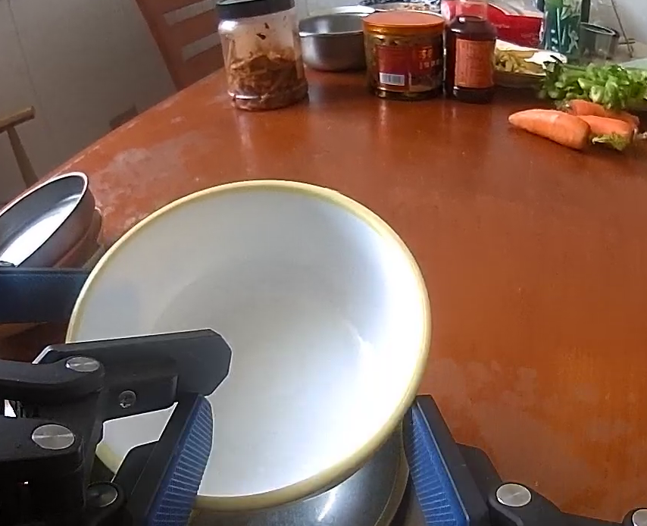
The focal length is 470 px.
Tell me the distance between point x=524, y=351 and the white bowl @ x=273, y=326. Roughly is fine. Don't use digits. one hundred fifty-four millimetres
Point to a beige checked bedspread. not in view
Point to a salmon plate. no salmon plate in view
